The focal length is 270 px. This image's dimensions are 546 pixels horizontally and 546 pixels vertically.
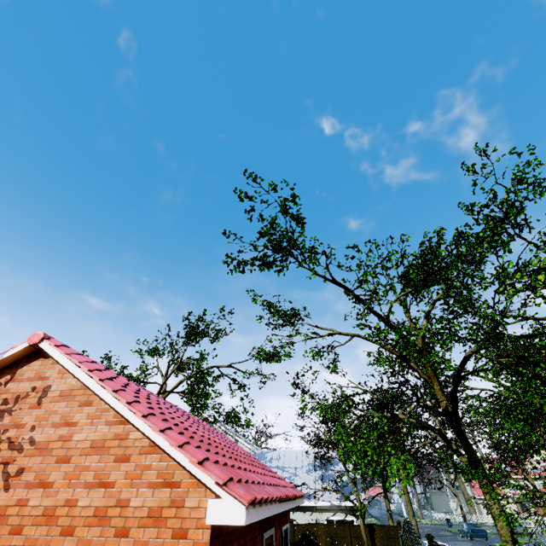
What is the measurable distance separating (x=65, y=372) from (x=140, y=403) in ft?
7.43

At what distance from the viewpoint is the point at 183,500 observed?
4.57 metres

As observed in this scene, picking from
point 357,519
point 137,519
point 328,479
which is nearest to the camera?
point 137,519

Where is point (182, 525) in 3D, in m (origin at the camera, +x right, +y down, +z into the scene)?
(-1.45, 4.05, 4.37)

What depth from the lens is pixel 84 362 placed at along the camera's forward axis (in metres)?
6.38

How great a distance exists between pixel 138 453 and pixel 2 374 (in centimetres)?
456

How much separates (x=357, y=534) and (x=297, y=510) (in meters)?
4.26

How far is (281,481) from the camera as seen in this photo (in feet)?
33.8

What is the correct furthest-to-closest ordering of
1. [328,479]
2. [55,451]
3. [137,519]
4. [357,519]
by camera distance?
[328,479] → [357,519] → [55,451] → [137,519]

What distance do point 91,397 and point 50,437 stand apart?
951mm

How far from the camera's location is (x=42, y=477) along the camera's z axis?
5.16 metres

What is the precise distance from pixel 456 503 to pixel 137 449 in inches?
3559

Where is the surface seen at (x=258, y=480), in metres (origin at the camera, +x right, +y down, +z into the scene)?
(-0.33, 4.82, 6.33)

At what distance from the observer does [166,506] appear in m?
4.56

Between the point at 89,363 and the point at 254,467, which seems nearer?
the point at 89,363

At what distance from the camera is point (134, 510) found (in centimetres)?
460

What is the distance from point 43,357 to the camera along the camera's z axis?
6.86 m

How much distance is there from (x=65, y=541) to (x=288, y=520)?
9.94m

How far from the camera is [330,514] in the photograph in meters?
18.2

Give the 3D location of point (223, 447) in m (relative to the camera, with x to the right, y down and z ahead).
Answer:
(-1.48, 5.27, 8.25)

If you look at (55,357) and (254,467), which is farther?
(254,467)

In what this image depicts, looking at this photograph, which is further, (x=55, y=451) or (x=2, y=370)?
(x=2, y=370)

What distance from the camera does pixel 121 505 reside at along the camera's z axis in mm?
4676
